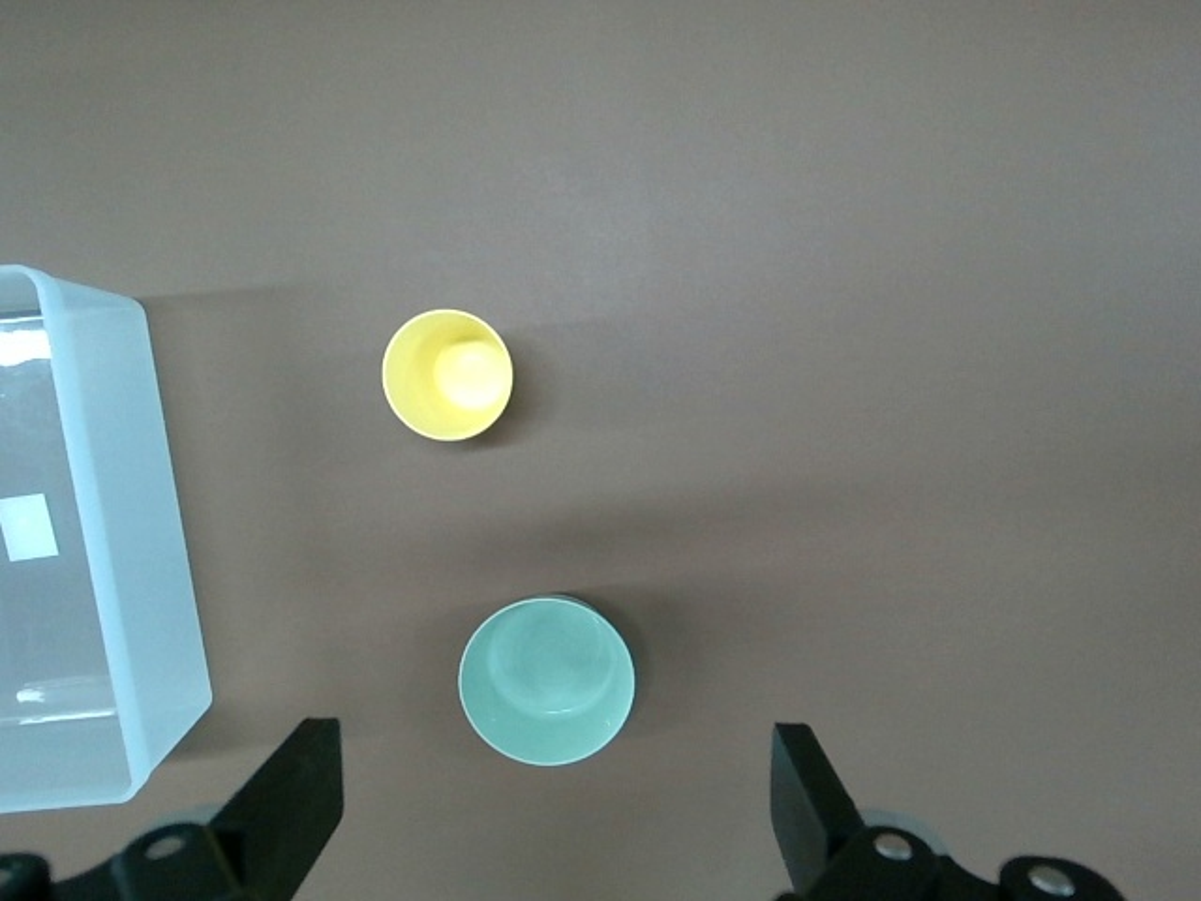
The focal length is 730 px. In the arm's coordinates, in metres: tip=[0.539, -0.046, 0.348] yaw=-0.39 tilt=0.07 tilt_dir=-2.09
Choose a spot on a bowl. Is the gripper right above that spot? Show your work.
Bowl: at (547, 680)
Where the gripper would land: (596, 464)
Gap right in the image ≈ -0.041 m
Gap up in the image ≈ -0.162 m
Image right, in the arm's axes = (cos(yaw), sin(yaw)) = (cos(-0.39), sin(-0.39)) = (0.925, -0.380)
Image up, in the arm's axes = (-sin(yaw), cos(yaw)) = (0.380, 0.925)
Move = gap right × image right + gap up × image up = -0.041 × (0.925, -0.380) + (-0.162) × (0.380, 0.925) = (-0.099, -0.134) m
Goal = tip + move = (0.539, -0.046) + (-0.099, -0.134) = (0.440, -0.180) m
Distance to move = √((-0.099)² + (-0.134)²) = 0.167 m
Lined up (within 0.02 m)? 0.167 ≥ 0.02, so no
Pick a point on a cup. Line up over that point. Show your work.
Cup: at (445, 376)
Where the gripper would land: (596, 464)
Gap right in the image ≈ -0.103 m
Gap up in the image ≈ 0.066 m
Image right, in the arm's axes = (cos(yaw), sin(yaw)) = (cos(-0.39), sin(-0.39)) = (0.925, -0.380)
Image up, in the arm's axes = (-sin(yaw), cos(yaw)) = (0.380, 0.925)
Move = gap right × image right + gap up × image up = -0.103 × (0.925, -0.380) + 0.066 × (0.380, 0.925) = (-0.070, 0.100) m
Goal = tip + move = (0.539, -0.046) + (-0.070, 0.100) = (0.469, 0.054) m
Distance to move = √((-0.070)² + 0.100²) = 0.122 m
Lined up already (within 0.02 m)? 0.122 ≥ 0.02, so no
